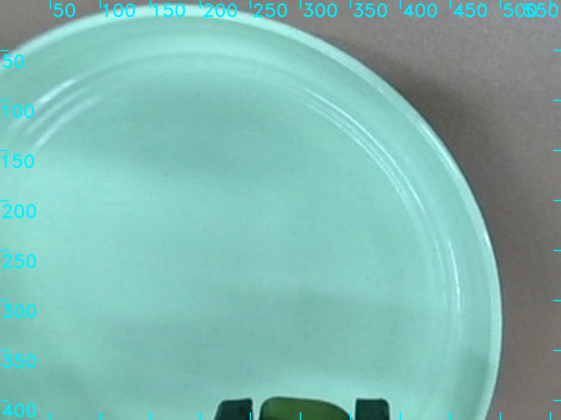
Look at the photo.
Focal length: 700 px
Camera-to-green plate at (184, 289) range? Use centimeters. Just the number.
25.0
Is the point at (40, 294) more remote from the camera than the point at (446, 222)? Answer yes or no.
yes
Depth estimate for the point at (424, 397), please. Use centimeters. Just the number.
23.7
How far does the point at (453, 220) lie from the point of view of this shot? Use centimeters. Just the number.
21.4
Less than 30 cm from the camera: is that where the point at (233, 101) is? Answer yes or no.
yes
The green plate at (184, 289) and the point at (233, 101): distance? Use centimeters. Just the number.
6.8
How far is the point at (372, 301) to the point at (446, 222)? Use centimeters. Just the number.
4.0
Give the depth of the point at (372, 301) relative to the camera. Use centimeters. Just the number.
23.8
